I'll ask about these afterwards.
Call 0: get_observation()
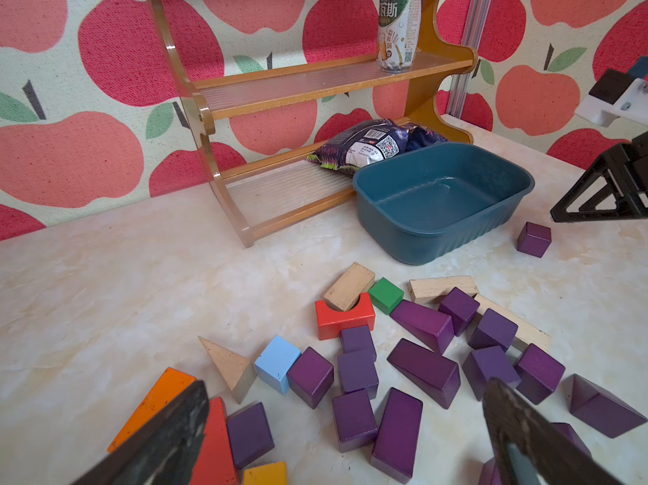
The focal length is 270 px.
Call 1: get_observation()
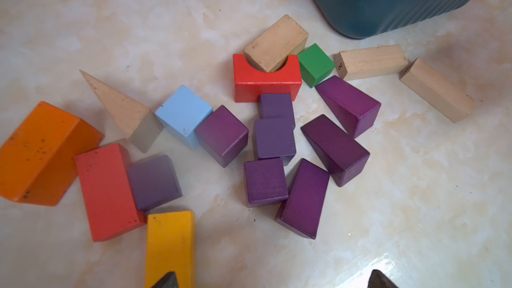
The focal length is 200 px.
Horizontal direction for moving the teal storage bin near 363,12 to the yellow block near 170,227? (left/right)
left
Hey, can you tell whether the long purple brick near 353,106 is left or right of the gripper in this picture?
right
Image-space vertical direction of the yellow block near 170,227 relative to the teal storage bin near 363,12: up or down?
down
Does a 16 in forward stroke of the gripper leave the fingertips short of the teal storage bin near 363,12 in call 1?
no
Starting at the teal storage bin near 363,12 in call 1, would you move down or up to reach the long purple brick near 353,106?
down
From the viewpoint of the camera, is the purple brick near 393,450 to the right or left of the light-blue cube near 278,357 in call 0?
right
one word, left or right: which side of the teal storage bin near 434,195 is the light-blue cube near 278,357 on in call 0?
left
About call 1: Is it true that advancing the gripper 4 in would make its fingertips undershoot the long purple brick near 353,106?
yes
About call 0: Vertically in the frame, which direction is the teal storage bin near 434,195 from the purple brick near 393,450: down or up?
up
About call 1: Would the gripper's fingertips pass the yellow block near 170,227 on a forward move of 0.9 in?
no
